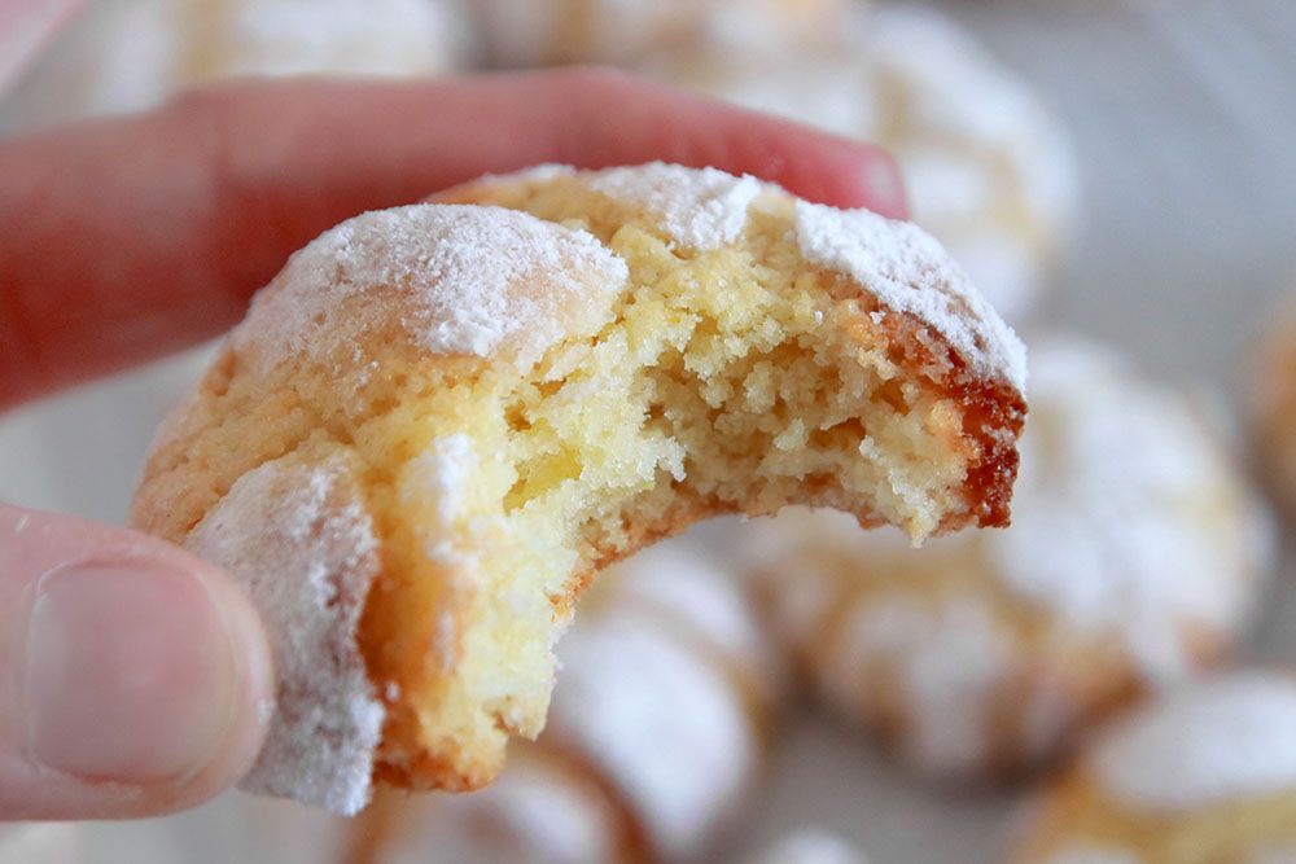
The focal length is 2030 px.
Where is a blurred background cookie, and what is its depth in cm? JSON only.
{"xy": [1032, 586], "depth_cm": 19.0}
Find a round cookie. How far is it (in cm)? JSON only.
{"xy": [554, 437], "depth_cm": 10.3}
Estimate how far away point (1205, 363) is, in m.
0.235
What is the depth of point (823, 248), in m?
0.107
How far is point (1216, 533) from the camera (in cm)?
19.9
